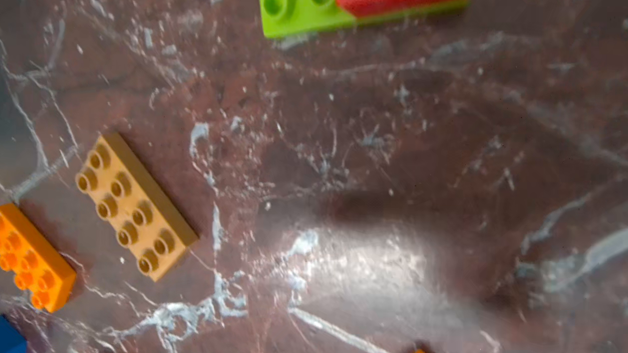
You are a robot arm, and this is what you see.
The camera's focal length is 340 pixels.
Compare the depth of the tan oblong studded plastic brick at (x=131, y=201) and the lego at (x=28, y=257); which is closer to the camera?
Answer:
The tan oblong studded plastic brick.
